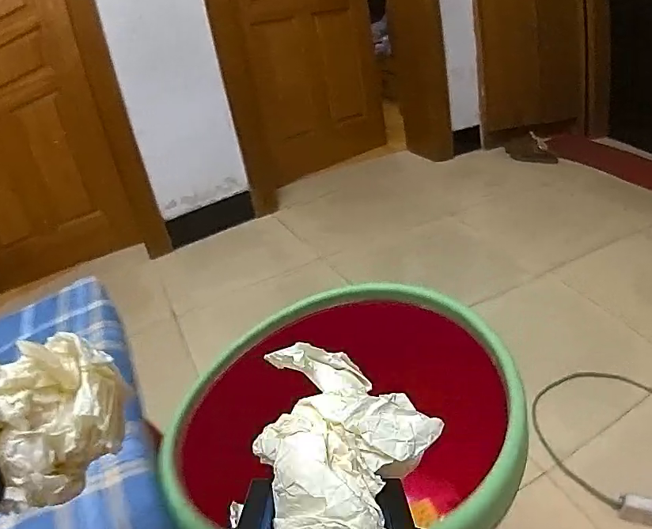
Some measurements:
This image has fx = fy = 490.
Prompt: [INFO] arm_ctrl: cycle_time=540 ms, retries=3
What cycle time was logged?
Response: 540 ms

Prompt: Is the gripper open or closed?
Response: Partly open, around a wad

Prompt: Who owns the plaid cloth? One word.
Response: Unknown

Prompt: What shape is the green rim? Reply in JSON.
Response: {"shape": "round"}

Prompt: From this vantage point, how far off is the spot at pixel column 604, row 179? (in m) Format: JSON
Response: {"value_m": 1.85}

